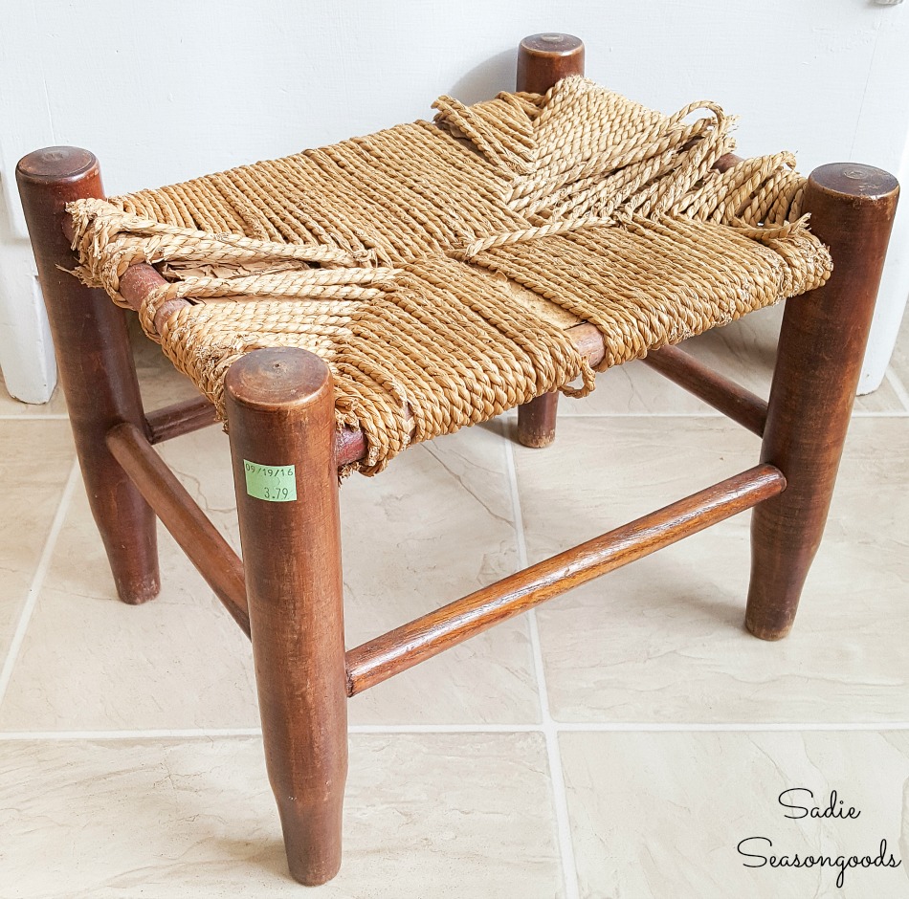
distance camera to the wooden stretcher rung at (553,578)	863 mm
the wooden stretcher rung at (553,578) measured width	18 mm
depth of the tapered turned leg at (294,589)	750 mm
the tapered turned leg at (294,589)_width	40 mm
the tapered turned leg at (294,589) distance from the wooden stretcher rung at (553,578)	165 mm
